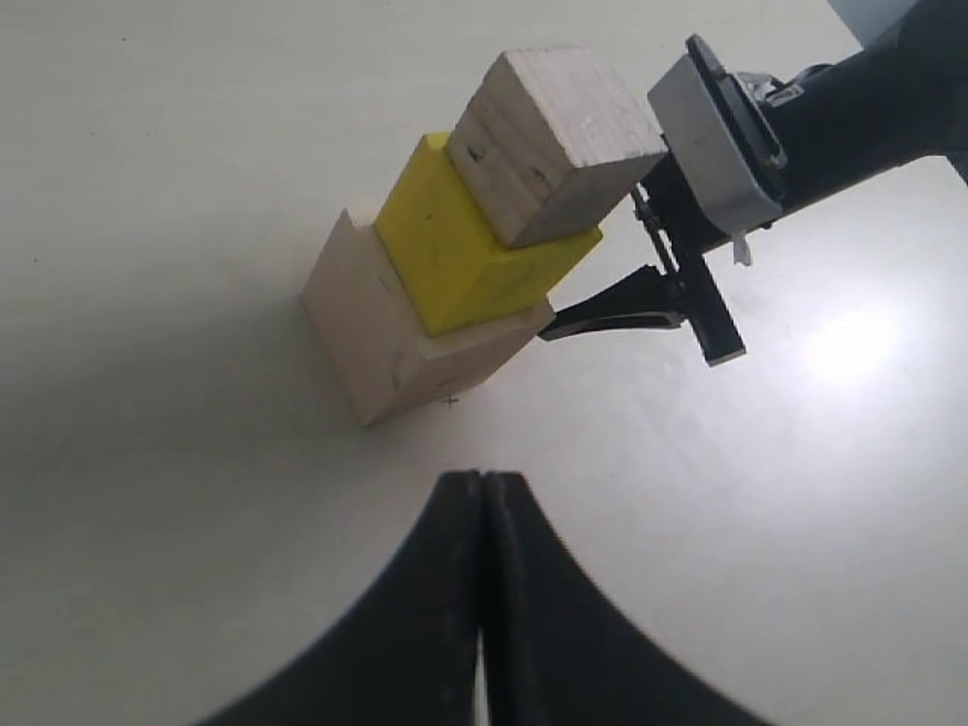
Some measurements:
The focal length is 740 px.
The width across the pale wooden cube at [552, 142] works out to 6.6 centimetres.
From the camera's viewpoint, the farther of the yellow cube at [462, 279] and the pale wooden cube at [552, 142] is the yellow cube.
